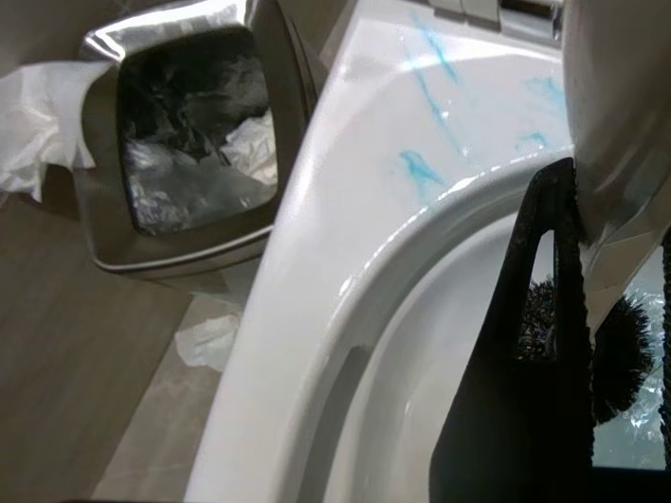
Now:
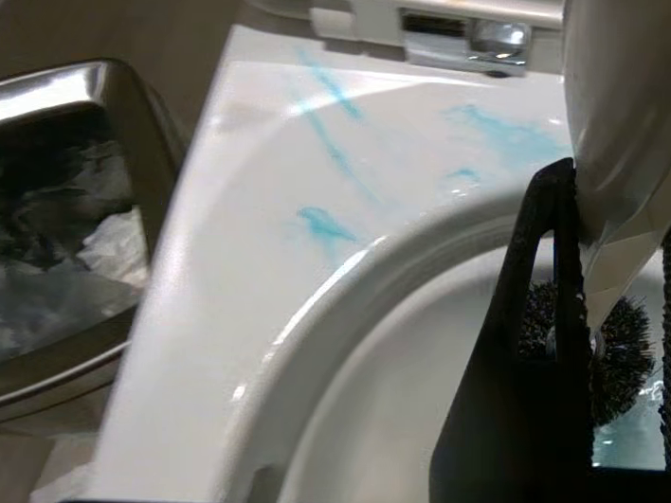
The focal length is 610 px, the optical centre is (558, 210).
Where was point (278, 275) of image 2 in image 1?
[380, 202]
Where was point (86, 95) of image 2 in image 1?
[241, 21]
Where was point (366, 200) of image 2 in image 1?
[454, 150]
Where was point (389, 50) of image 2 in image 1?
[487, 23]
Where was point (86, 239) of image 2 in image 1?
[228, 136]
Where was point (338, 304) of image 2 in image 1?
[423, 231]
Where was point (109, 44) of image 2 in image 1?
out of view
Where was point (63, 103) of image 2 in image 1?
[222, 26]
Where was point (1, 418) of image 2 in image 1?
[167, 275]
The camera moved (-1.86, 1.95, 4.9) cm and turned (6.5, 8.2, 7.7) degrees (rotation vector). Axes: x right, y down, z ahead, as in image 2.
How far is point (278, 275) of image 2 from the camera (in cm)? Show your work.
Match in image 1: (380, 202)
Lens distortion: small
Corrected for the turn = (380, 202) rotated by (-6.5, -8.2, -7.7) degrees = (284, 304)
Parallax in y = 304 - 275 = 29 px
Pixels from centre = 304 - 210 = 94 px
Depth = (focal length · move down - pixels from centre · move ahead) / parallax = (610 · 1.95 - 94 · 4.9) / 29 = (1189.5 - 460.6) / 29 = 728.9 / 29 = 25.1 cm
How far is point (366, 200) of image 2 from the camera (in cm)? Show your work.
Match in image 1: (454, 150)
Lens distortion: small
Corrected for the turn = (454, 150) rotated by (-6.5, -8.2, -7.7) degrees = (359, 239)
Parallax in y = 239 - 200 = 39 px
Pixels from centre = 239 - 210 = 29 px
Depth = (focal length · move down - pixels from centre · move ahead) / parallax = (610 · 1.95 - 29 · 4.9) / 39 = (1189.5 - 142.1) / 39 = 1047.4 / 39 = 26.9 cm
